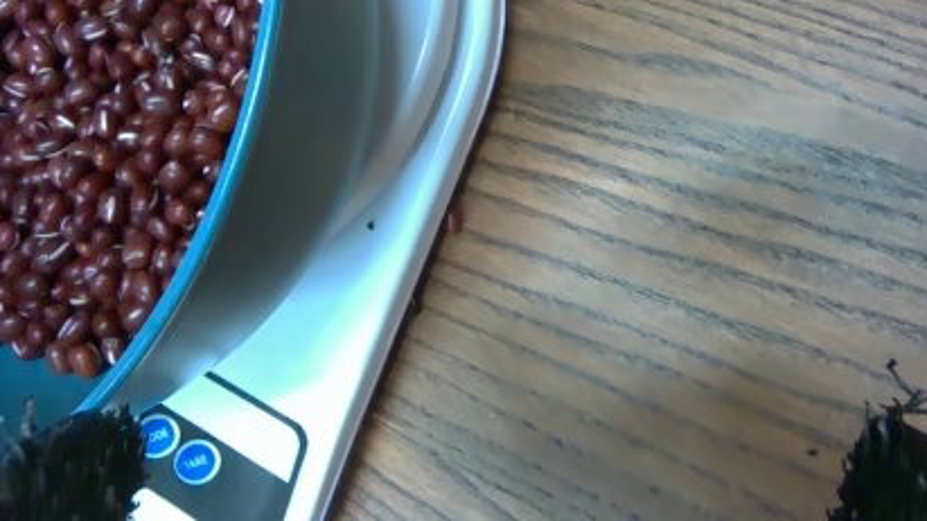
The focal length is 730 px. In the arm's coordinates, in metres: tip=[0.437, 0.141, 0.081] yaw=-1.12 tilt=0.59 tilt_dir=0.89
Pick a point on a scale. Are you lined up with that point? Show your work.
Scale: at (251, 431)
Where the gripper would land: (597, 362)
Gap right in the image ~ -0.083 m
Gap up in the image ~ -0.019 m
Image right, in the arm's axes = (cos(yaw), sin(yaw)) = (cos(-1.12), sin(-1.12)) = (0.436, -0.900)
Image up, in the arm's axes = (-sin(yaw), cos(yaw)) = (0.900, 0.436)
Move = gap right * image right + gap up * image up = -0.083 * (0.436, -0.900) + (-0.019) * (0.900, 0.436) = (-0.053, 0.066) m
Target = tip + move = (0.437, 0.141) + (-0.053, 0.066) = (0.384, 0.207) m
Length of the move = sqrt((-0.053)**2 + 0.066**2) = 0.085 m
Lined up (within 0.02 m)? 0.085 >= 0.02, so no
